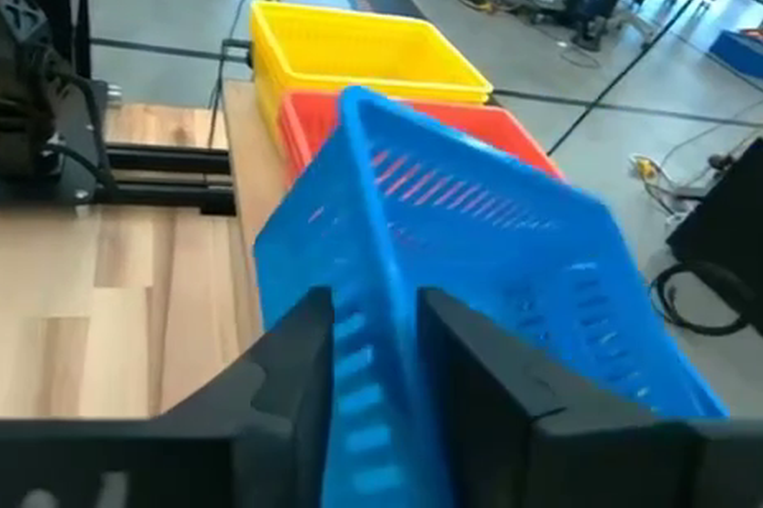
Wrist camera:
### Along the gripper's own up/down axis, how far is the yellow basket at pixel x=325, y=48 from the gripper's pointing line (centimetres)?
3.0 cm up.

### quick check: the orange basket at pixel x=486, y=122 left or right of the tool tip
Right.

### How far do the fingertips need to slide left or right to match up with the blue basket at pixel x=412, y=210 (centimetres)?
1.9 cm to the right.

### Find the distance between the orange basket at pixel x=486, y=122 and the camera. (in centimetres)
Roughly 34.6 cm.

